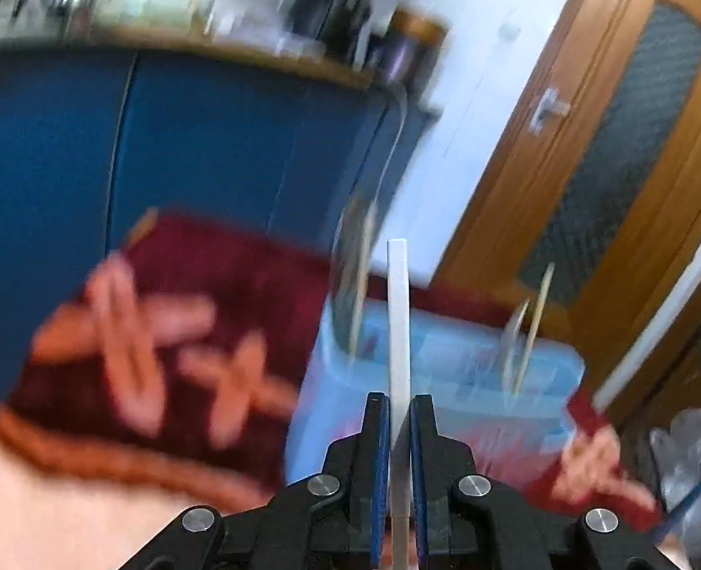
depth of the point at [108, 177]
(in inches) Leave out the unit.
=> 22.1
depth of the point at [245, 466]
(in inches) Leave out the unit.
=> 9.3
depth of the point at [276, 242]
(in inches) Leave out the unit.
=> 19.5
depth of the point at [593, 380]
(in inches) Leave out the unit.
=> 55.8
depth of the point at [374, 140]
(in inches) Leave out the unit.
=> 48.3
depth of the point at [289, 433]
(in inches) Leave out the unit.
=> 10.2
